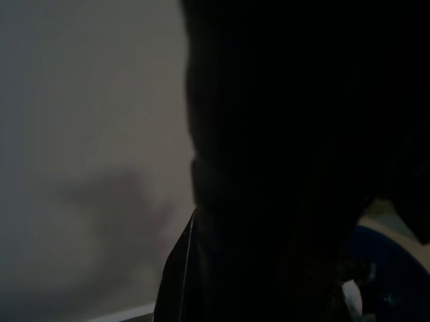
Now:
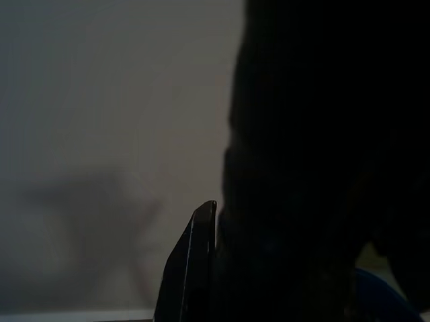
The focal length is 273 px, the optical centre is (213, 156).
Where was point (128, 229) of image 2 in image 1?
[93, 271]
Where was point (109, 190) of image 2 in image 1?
[58, 247]
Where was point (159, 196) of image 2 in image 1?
[105, 238]
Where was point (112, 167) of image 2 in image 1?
[51, 230]
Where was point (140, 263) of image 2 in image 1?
[120, 293]
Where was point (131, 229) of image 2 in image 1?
[96, 270]
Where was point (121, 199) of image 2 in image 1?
[73, 251]
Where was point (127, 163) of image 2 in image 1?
[62, 223]
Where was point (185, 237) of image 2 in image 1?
on the gripper
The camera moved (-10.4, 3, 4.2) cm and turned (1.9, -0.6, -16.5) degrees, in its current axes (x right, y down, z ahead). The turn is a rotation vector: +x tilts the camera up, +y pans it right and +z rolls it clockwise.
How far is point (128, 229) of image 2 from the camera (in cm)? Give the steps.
Match in image 1: (93, 271)
Lens distortion: small
With the camera's turn undone = (93, 271) rotated by (-1.9, 0.6, 16.5) degrees = (66, 242)
Disparity in x = 66 - 128 = -62 px
Pixels from centre = 66 - 213 = -147 px
Depth = (focal length * move right - pixels from centre * move ahead) / disparity = (273 * (-10.4) - (-147) * 4.2) / (-62) = (-2839.2 - (-617.4)) / (-62) = -2221.8 / (-62) = 35.8 cm
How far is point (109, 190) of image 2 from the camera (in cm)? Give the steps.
Match in image 1: (58, 247)
Lens distortion: small
With the camera's turn undone = (58, 247) rotated by (-1.9, 0.6, 16.5) degrees = (40, 209)
Disparity in x = 40 - 109 = -69 px
Pixels from centre = 40 - 213 = -173 px
Depth = (focal length * move right - pixels from centre * move ahead) / disparity = (273 * (-10.4) - (-173) * 4.2) / (-69) = (-2839.2 - (-726.6)) / (-69) = -2112.6 / (-69) = 30.6 cm
